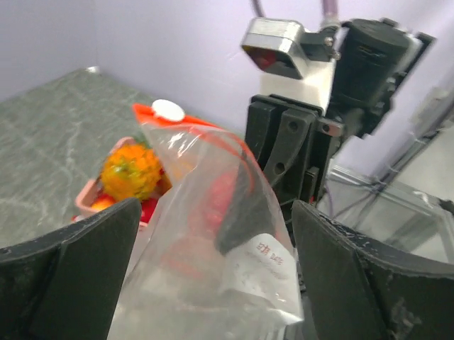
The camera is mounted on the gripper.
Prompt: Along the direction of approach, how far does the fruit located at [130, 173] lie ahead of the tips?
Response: 202 mm

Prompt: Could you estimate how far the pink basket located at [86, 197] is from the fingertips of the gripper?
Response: 407 mm

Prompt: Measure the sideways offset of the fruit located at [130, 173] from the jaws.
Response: left: 159 mm

